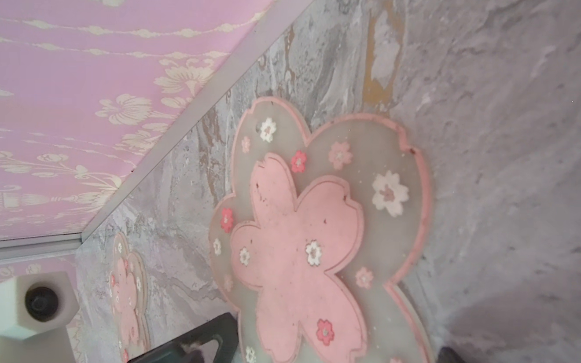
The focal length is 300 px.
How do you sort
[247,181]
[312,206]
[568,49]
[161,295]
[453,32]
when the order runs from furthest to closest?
[161,295]
[247,181]
[312,206]
[453,32]
[568,49]

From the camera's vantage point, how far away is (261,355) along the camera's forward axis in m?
0.17

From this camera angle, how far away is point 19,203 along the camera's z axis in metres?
0.45

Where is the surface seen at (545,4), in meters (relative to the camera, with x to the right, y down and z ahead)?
(0.065, -0.042, 0.072)

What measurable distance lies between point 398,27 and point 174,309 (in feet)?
0.86

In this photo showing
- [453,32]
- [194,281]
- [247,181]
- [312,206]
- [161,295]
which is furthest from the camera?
[161,295]

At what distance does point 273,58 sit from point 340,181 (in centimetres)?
7.2

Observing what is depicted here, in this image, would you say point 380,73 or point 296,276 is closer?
point 380,73

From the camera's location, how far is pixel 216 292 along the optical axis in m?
0.20

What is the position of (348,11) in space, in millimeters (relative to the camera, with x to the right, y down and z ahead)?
(24, -62, 119)

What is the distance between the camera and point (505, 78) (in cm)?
7.9

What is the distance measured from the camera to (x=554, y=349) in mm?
69

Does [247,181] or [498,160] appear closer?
[498,160]

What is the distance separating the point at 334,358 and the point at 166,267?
0.20 metres

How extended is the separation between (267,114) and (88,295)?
0.58 m

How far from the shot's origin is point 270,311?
15.6cm

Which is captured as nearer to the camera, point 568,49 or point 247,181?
point 568,49

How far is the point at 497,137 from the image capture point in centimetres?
8.0

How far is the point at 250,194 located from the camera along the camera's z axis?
0.17 metres

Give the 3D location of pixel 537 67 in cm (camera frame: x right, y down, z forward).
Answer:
(6.4, -2.8, 7.3)

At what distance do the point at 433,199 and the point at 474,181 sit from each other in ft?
0.04

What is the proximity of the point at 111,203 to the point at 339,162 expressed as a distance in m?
0.45

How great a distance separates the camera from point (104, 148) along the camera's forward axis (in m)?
0.33
